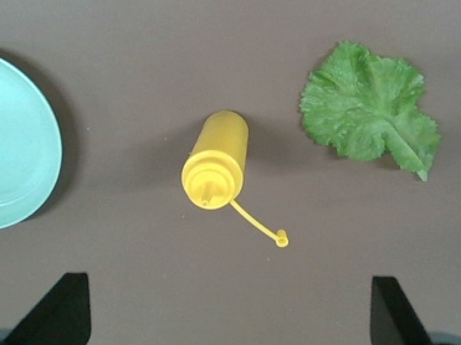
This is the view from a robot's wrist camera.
[INFO] gripper tip distance to the lettuce leaf (meters): 0.349
[INFO] tool tip to the yellow squeeze bottle along axis (meters): 0.193
[INFO] the yellow squeeze bottle lateral displacement (meters; positive means right): -0.028
